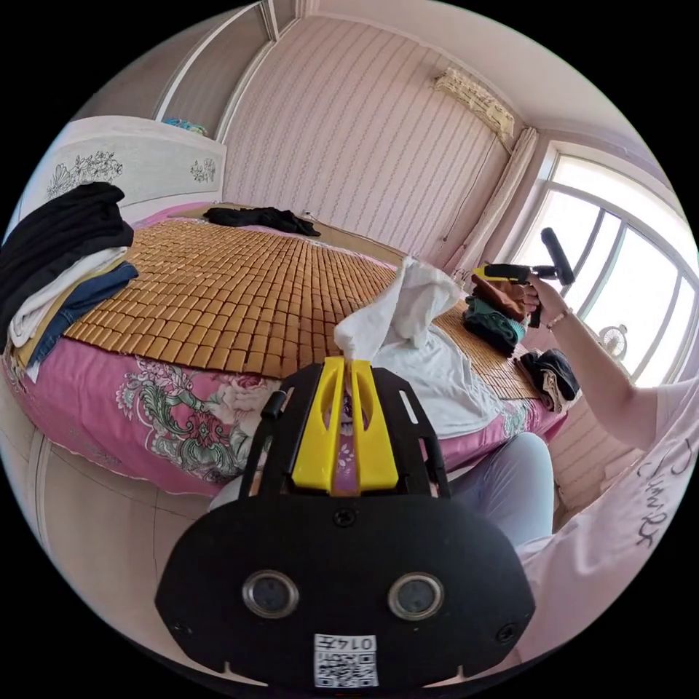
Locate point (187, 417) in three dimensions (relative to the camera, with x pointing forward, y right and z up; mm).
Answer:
(247, -259, -95)

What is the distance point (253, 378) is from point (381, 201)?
2468mm

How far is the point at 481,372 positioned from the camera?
0.675 m

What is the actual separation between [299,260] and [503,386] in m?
1.016

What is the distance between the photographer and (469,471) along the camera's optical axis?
0.635 m

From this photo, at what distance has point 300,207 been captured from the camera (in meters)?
1.829

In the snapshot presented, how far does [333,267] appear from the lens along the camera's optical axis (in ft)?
3.080

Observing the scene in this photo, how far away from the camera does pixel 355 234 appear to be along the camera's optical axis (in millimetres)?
2121

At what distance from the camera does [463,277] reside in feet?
7.722

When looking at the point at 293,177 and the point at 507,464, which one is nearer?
the point at 507,464

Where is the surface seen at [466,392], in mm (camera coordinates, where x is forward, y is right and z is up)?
(500, 306, -99)

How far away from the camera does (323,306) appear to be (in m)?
0.606

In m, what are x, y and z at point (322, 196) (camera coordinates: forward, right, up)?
(1.795, -0.341, 1.715)

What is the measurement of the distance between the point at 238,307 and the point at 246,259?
0.369 metres

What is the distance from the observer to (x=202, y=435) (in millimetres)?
249

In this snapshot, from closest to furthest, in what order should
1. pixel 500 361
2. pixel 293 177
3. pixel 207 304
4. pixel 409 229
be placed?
pixel 207 304 → pixel 500 361 → pixel 293 177 → pixel 409 229

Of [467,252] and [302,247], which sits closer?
[302,247]

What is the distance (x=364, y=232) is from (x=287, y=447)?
102.49 inches

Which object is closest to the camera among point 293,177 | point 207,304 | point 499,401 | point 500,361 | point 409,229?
point 207,304

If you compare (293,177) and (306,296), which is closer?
(306,296)

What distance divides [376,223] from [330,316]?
84.92 inches

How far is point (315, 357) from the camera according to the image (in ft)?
1.432

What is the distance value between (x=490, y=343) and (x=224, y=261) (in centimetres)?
127.9
